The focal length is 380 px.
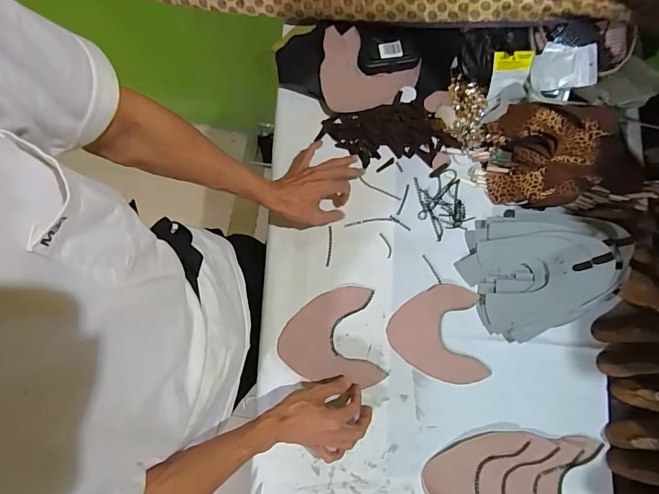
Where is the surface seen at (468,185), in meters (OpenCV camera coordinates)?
(0.255, -0.113, 0.695)

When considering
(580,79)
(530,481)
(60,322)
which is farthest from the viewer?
(580,79)

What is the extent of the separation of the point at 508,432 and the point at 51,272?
66.4 cm

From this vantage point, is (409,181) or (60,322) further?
(409,181)

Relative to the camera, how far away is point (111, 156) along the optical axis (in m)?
0.38

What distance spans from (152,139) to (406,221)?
43.6 cm

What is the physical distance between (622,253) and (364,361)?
0.44m

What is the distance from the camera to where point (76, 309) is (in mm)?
228

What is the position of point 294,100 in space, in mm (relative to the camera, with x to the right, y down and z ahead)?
(-66, -282, 728)

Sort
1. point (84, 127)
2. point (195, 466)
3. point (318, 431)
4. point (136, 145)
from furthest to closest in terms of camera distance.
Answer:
1. point (318, 431)
2. point (195, 466)
3. point (136, 145)
4. point (84, 127)

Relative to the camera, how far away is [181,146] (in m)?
0.41

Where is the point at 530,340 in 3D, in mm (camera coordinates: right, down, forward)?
(338, 157, 637)

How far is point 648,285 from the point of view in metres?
0.62

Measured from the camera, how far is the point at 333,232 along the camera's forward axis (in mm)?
671

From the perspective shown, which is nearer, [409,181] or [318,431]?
[318,431]

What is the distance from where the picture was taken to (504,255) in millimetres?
647

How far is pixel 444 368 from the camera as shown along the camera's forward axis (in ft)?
2.07

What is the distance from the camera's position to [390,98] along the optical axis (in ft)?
2.33

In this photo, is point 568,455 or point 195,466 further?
point 568,455

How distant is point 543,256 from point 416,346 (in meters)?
0.26

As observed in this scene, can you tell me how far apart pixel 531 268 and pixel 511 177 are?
0.16 meters

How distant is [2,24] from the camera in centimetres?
22.6

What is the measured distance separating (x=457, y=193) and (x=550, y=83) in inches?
9.98
